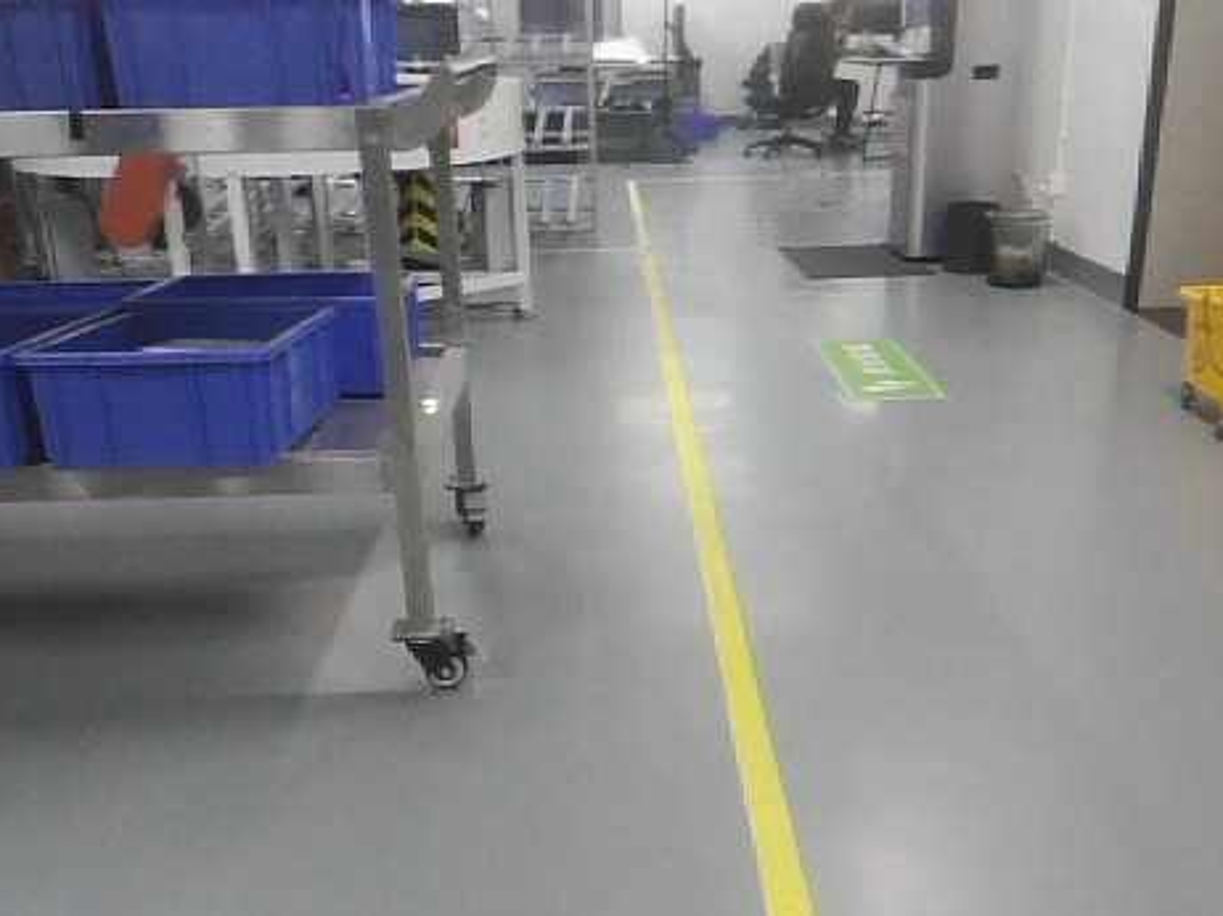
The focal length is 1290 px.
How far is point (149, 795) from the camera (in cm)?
186.9
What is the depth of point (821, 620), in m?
2.373
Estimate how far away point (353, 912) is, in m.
1.588
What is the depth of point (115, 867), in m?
1.696
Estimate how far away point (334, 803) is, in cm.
183.8
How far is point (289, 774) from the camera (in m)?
1.914
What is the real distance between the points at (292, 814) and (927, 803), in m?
0.874
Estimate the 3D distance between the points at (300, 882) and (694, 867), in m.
0.508
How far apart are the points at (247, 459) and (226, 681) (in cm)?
42.5
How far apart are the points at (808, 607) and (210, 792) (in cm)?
111.8
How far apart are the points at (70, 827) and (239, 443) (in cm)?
59.6
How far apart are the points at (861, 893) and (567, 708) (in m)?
0.637
